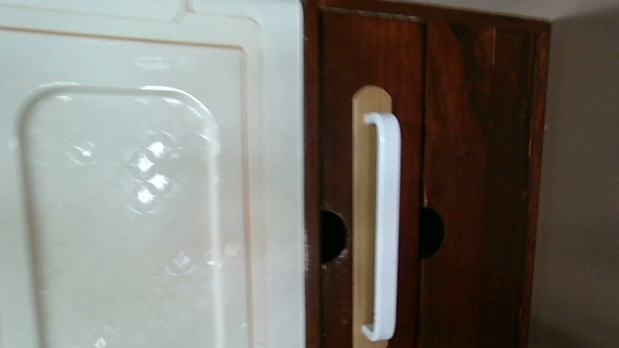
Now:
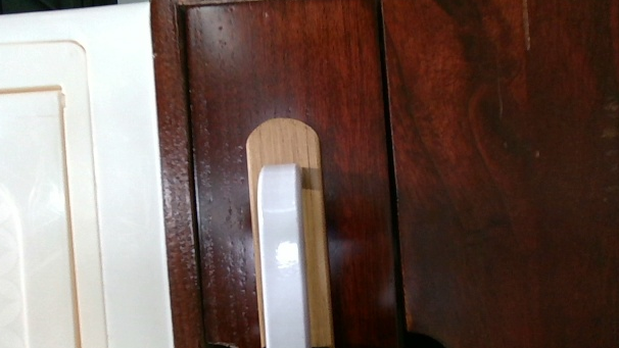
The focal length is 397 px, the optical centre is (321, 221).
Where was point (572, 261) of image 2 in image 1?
[499, 176]
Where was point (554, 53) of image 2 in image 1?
[503, 71]
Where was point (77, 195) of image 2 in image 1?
[248, 117]
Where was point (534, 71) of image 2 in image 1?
[494, 79]
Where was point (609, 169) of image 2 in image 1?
[519, 132]
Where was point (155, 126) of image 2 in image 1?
[300, 80]
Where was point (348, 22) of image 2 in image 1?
[411, 37]
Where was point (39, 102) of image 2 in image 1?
[228, 55]
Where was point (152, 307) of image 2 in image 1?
[290, 188]
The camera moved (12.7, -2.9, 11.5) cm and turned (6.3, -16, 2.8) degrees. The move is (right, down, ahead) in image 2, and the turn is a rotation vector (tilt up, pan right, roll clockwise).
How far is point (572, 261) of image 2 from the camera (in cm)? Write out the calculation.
In image 1: (499, 176)
Lens distortion: small
Without the rotation = (499, 176) rotated by (-6.3, 16, -2.8) degrees = (651, 202)
Disparity in x = 651 − 572 = 79 px
Pixels from centre = 651 − 321 = 330 px
Depth = (focal length × move right − pixels from centre × move ahead) ÷ disparity = (397 × 12.7 − 330 × 11.5) ÷ 79 = (5041.9 − 3795) ÷ 79 = 1246.9 ÷ 79 = 15.8 cm
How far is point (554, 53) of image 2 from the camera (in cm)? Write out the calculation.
In image 1: (503, 71)
Lens distortion: small
Without the rotation = (503, 71) rotated by (-6.3, 16, -2.8) degrees = (641, 84)
Disparity in x = 641 − 554 = 87 px
Pixels from centre = 641 − 321 = 320 px
Depth = (focal length × move right − pixels from centre × move ahead) ÷ disparity = (397 × 12.7 − 320 × 11.5) ÷ 87 = (5041.9 − 3680) ÷ 87 = 1361.9 ÷ 87 = 15.7 cm
